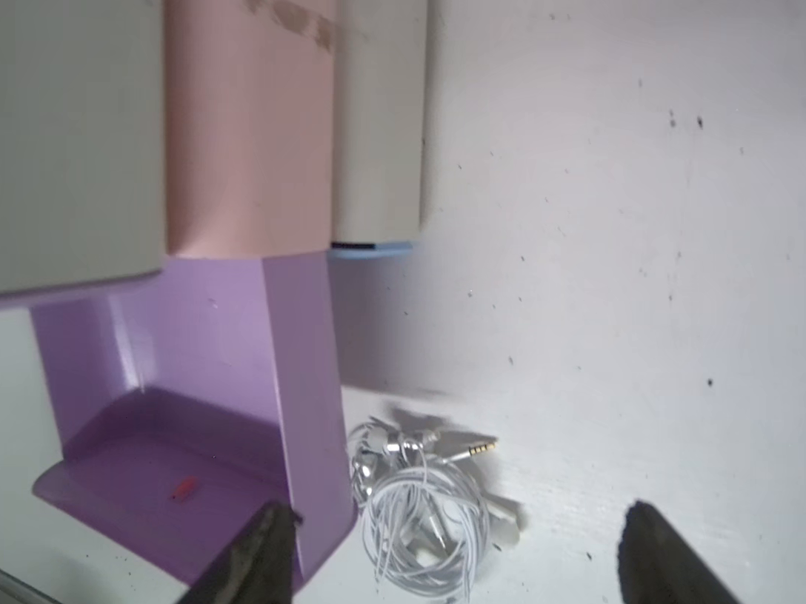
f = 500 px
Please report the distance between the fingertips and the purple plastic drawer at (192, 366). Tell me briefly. I'd put it at 246mm.
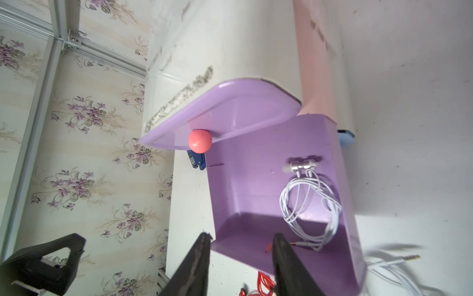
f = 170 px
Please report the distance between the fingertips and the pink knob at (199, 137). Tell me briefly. I'd put it at 96mm.
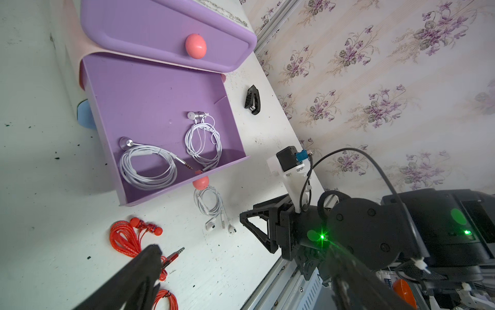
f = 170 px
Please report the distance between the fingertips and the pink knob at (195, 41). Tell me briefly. I'd put it at 196mm.
